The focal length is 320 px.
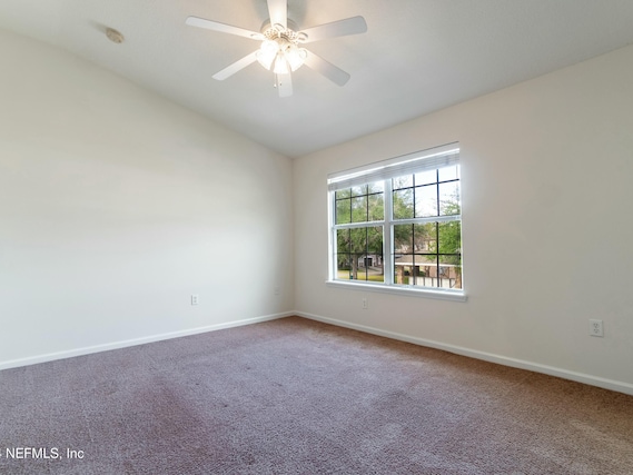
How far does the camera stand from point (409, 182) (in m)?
3.53

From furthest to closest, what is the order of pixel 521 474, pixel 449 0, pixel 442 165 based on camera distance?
1. pixel 442 165
2. pixel 449 0
3. pixel 521 474

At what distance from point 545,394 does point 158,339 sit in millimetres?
3644

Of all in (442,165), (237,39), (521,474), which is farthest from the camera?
(442,165)

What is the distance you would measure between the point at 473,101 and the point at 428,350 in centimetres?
241

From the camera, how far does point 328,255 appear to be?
14.3 feet

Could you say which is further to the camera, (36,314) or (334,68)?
(36,314)

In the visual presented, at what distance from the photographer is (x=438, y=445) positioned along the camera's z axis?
5.41ft

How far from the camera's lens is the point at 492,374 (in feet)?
8.30

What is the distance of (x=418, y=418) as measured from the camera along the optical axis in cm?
190

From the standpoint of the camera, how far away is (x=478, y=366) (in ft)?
8.87

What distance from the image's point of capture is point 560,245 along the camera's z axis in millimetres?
2459

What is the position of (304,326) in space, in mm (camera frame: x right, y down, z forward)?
(-159, 1164, 4145)

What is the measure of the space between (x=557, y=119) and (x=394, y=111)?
1.40 meters

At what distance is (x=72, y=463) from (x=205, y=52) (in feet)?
9.99

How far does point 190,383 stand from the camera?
8.08ft

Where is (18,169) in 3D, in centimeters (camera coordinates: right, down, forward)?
(-272, -62, 290)

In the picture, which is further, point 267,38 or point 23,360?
point 23,360

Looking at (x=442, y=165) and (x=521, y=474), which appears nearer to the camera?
(x=521, y=474)

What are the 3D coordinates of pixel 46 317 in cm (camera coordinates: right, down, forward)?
(-254, 75, 298)

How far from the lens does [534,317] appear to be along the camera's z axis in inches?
101

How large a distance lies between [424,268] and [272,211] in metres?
2.33

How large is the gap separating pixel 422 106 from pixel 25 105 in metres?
3.76
